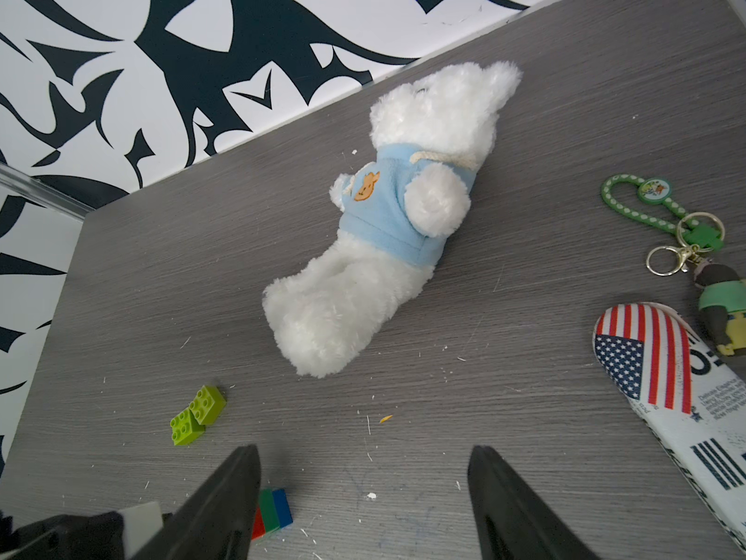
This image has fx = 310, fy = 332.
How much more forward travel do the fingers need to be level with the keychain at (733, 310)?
That'd be 12.4 cm.
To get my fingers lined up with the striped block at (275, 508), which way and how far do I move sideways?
About 9.6 cm left, I think.
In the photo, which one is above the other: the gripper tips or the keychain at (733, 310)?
The keychain at (733, 310) appears above the gripper tips in the photo.
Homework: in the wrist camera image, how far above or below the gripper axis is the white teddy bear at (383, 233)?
Approximately 0.2 cm up.
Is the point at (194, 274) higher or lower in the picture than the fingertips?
In the picture, the point at (194, 274) appears higher than the fingertips.
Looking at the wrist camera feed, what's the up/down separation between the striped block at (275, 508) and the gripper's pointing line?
24.1 cm down in the tool frame.
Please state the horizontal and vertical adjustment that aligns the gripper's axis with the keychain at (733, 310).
Move the gripper 24.8 cm right and 2.4 cm down.
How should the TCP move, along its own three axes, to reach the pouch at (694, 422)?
Measured from the fingertips in gripper coordinates, the pouch at (694, 422) lies 20.3 cm right, 7.3 cm down and 7.9 cm forward.
